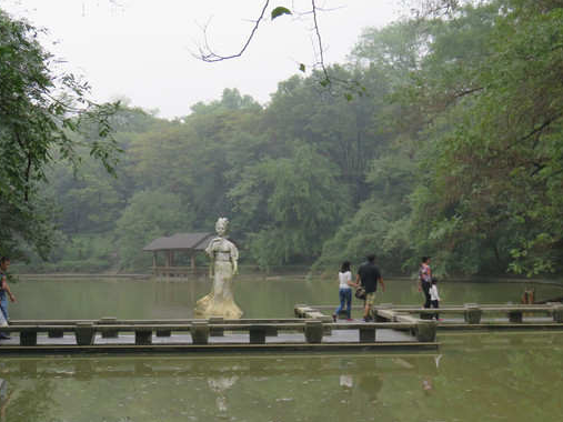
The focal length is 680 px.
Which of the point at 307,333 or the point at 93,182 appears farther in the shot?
the point at 93,182

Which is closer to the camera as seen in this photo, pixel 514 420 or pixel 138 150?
pixel 514 420

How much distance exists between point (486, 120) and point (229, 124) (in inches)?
1854

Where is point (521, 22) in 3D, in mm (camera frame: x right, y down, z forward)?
(6642, -5219, 18740)

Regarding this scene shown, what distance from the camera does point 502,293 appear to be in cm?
2724

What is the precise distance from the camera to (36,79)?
5.99 metres

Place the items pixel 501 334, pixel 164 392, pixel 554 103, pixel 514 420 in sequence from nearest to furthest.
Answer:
pixel 514 420 → pixel 164 392 → pixel 501 334 → pixel 554 103

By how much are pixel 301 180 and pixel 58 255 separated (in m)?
23.6

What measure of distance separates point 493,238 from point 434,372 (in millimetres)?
26393

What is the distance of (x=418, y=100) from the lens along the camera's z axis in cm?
2162

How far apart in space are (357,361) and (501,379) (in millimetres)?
2264

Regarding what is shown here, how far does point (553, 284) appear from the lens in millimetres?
29745

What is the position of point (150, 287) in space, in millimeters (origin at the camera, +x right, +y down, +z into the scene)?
(-7583, 4393, 38984)

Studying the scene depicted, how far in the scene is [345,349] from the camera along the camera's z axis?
11.1 meters

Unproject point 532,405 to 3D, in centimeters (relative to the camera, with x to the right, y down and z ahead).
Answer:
(272, 211, 744)

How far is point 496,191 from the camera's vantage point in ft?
63.1

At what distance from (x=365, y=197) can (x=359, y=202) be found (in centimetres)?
134

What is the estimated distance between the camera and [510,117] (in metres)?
17.1

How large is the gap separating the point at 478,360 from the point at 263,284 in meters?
28.5

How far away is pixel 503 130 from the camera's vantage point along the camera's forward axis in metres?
17.5

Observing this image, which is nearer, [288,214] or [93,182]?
[288,214]

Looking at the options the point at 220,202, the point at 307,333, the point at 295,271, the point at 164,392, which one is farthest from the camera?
the point at 220,202

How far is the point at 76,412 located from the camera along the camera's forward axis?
7.31m
